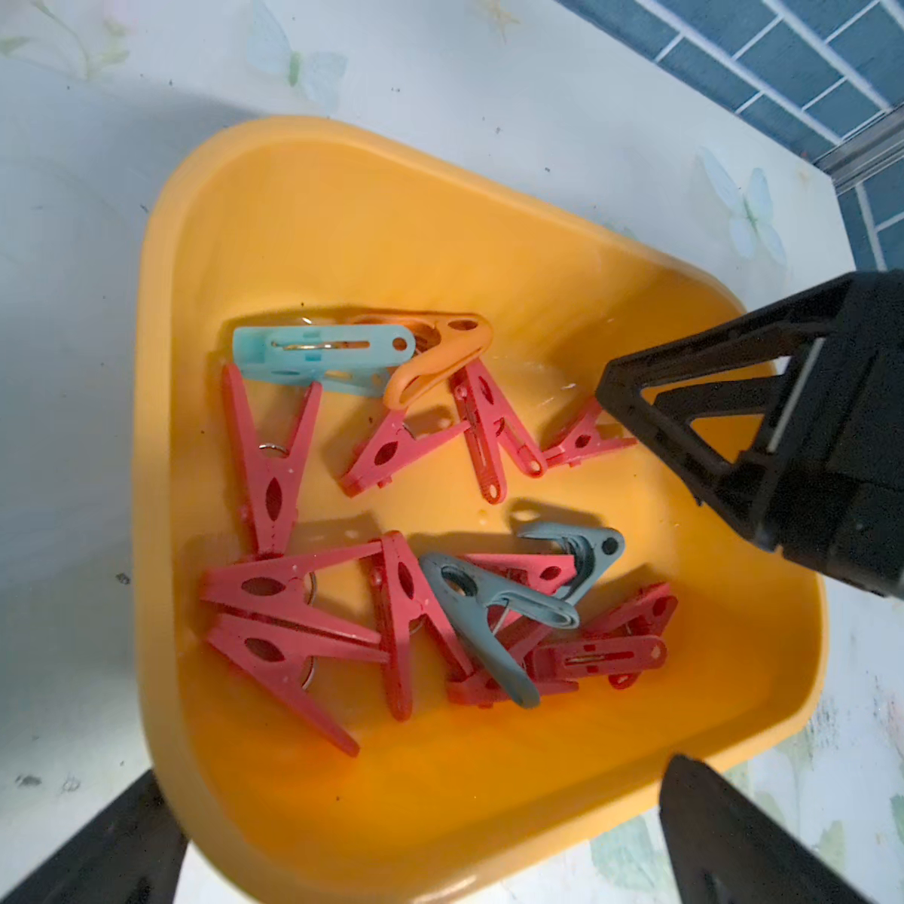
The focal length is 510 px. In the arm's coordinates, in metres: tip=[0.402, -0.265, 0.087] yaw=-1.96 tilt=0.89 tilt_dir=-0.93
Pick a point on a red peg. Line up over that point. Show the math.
Red peg: at (267, 648)
Spot straight below the gripper: (310, 720)
Error right in the picture ≈ -0.012 m
Error up in the picture ≈ 0.019 m
Picture right, in the arm's axes = (cos(yaw), sin(yaw)) = (cos(-1.96), sin(-1.96)) = (-0.379, -0.925)
Picture up, in the arm's axes = (-sin(yaw), cos(yaw)) = (0.925, -0.379)
Move = error right × picture right + error up × picture up = -0.012 × (-0.379, -0.925) + 0.019 × (0.925, -0.379) = (0.022, 0.004) m
New position = tip + move = (0.402, -0.265) + (0.022, 0.004) = (0.424, -0.261) m
Distance to move = √(0.022² + 0.004²) = 0.022 m
Lined up already (within 0.02 m)? 0.022 ≥ 0.02, so no
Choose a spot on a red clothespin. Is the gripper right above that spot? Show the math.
Red clothespin: at (271, 475)
Spot straight below the gripper: (310, 720)
Error right in the picture ≈ -0.015 m
Error up in the picture ≈ 0.065 m
Picture right, in the arm's axes = (cos(yaw), sin(yaw)) = (cos(-1.96), sin(-1.96)) = (-0.379, -0.925)
Picture up, in the arm's axes = (-sin(yaw), cos(yaw)) = (0.925, -0.379)
Move = error right × picture right + error up × picture up = -0.015 × (-0.379, -0.925) + 0.065 × (0.925, -0.379) = (0.066, -0.011) m
New position = tip + move = (0.402, -0.265) + (0.066, -0.011) = (0.468, -0.276) m
Distance to move = √(0.066² + (-0.011)²) = 0.067 m
Lined up (within 0.02 m)? 0.067 ≥ 0.02, so no
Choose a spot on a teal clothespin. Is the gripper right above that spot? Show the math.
Teal clothespin: at (342, 359)
Spot straight below the gripper: (310, 720)
Error right in the picture ≈ 0.003 m
Error up in the picture ≈ 0.103 m
Picture right, in the arm's axes = (cos(yaw), sin(yaw)) = (cos(-1.96), sin(-1.96)) = (-0.379, -0.925)
Picture up, in the arm's axes = (-sin(yaw), cos(yaw)) = (0.925, -0.379)
Move = error right × picture right + error up × picture up = 0.003 × (-0.379, -0.925) + 0.103 × (0.925, -0.379) = (0.094, -0.042) m
New position = tip + move = (0.402, -0.265) + (0.094, -0.042) = (0.496, -0.307) m
Distance to move = √(0.094² + (-0.042)²) = 0.103 m
Lined up (within 0.02 m)? 0.103 ≥ 0.02, so no
